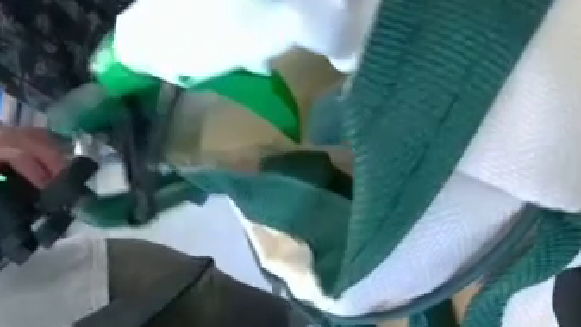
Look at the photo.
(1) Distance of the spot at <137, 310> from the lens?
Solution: 8.1cm
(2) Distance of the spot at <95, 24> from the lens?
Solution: 164.5cm
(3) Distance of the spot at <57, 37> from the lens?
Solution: 163.2cm
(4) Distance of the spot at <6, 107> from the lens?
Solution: 324.7cm
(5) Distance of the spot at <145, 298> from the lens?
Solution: 8.5cm
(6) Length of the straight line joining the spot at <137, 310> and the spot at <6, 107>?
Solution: 353.5cm
